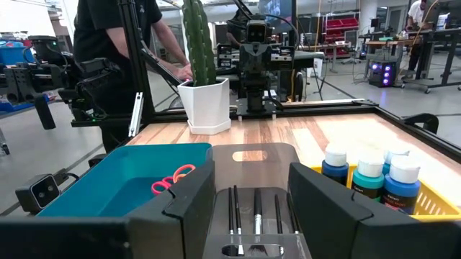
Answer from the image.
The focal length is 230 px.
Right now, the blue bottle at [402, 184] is 0.239 meters from the gripper tips.
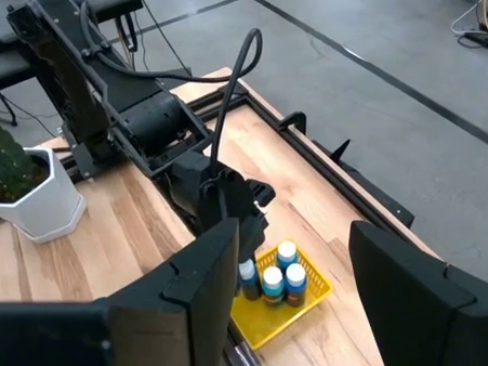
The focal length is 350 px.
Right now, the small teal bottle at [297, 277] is 0.416 meters from the gripper tips.
